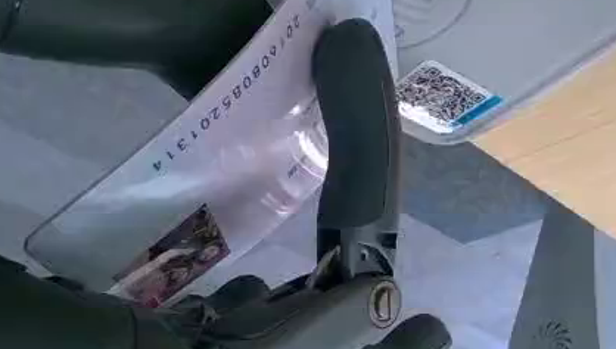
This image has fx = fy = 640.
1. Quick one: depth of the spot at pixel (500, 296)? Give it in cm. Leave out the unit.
235.8
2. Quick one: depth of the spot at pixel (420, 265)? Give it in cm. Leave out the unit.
219.6
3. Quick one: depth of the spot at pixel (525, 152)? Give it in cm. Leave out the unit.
22.1
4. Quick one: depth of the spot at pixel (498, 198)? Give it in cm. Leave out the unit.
172.2
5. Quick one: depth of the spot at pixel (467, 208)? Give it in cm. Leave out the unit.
179.7
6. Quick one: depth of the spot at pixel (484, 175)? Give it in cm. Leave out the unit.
163.9
